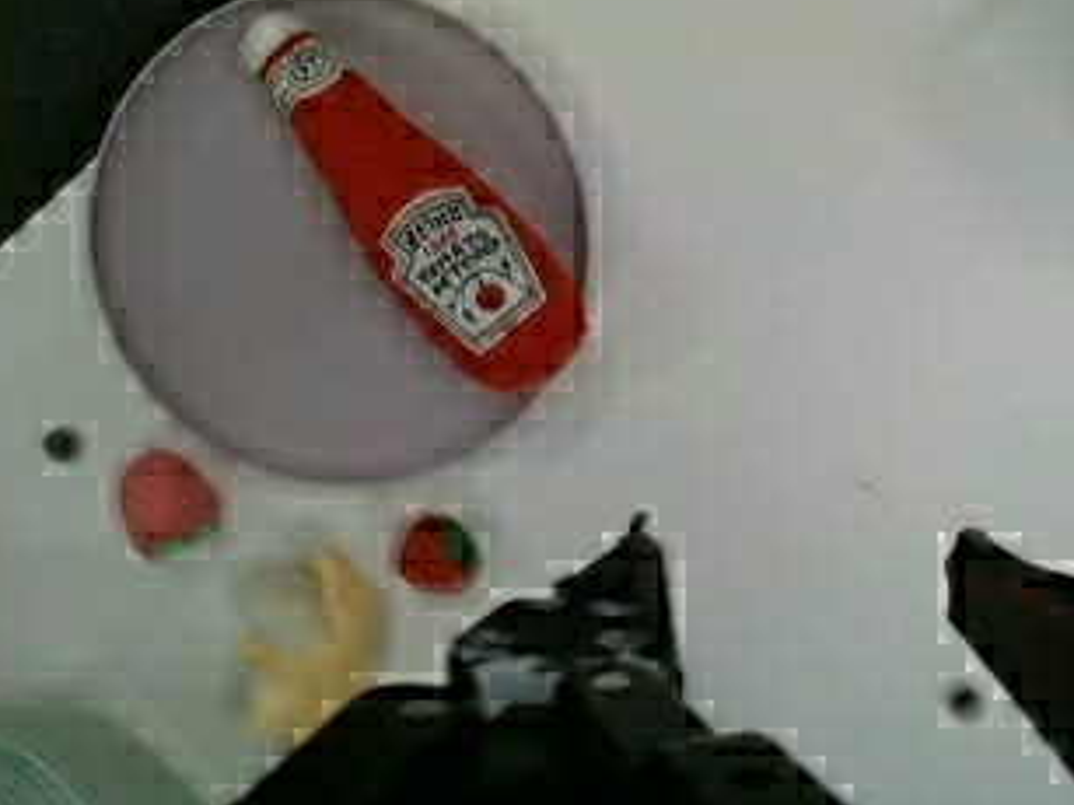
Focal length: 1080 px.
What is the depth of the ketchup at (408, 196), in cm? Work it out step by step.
Physical size ≈ 5.9 cm
Edges: (362, 243), (451, 154)
Size in pixels = √((451 − 362)² + (243 − 154)²) = 126 px
Depth = focal length × physical size / size in pixels = 1080 × 5.9 / 126 = 50.6 cm
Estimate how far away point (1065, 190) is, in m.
0.552
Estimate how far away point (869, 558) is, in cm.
55.2
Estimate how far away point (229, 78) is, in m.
0.543
